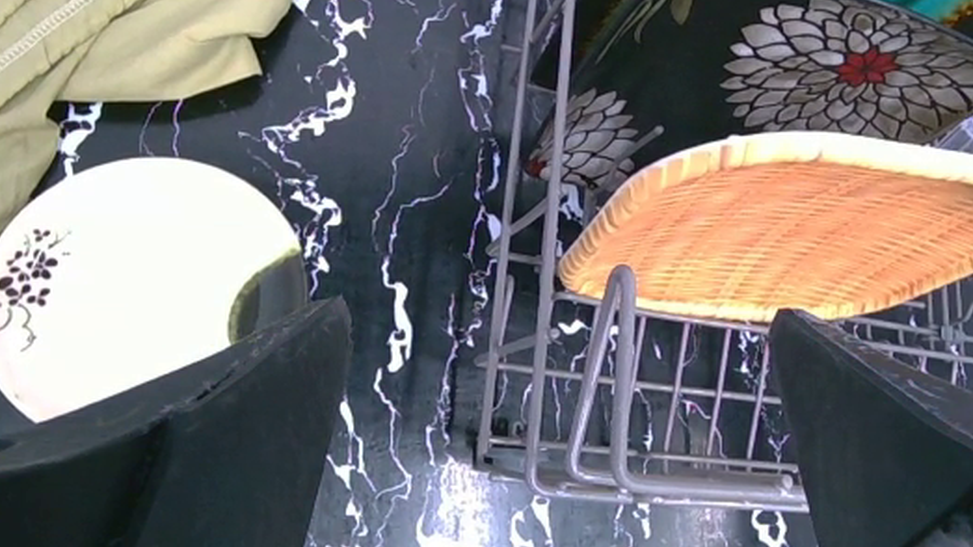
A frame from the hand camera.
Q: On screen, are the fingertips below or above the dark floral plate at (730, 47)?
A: In the 2D image, the fingertips are below the dark floral plate at (730, 47).
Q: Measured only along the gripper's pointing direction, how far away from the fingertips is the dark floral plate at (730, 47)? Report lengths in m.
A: About 0.207 meters, forward only.
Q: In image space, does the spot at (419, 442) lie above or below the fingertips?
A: The spot at (419, 442) appears below the fingertips in the picture.
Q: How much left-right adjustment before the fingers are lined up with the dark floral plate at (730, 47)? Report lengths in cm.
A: Probably 7.5 centimeters right.
